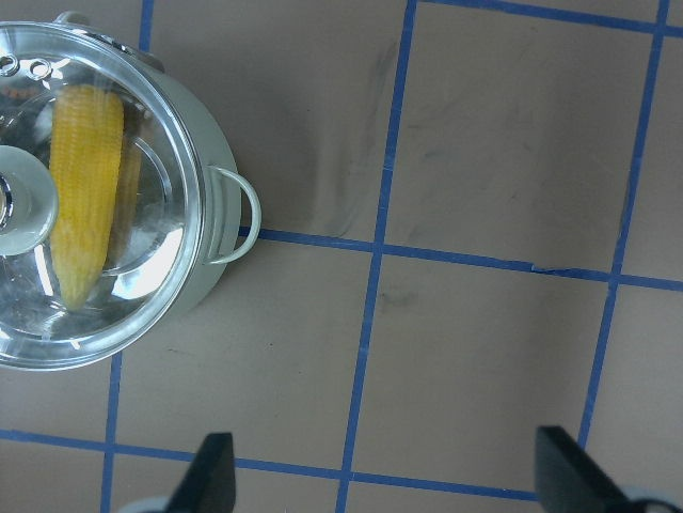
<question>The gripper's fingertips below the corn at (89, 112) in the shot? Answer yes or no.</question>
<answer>Yes.</answer>
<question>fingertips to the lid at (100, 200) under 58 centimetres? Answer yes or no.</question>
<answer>Yes.</answer>
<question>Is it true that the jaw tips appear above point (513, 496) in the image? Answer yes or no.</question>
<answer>Yes.</answer>
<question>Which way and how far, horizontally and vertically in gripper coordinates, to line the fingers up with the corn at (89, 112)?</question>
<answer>8.1 inches to the left and 5.8 inches up.</answer>
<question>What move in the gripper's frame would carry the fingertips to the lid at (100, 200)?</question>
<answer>7.9 inches to the left, 3.2 inches up and 9.0 inches forward.</answer>
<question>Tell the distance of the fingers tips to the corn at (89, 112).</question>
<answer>13.4 inches.</answer>
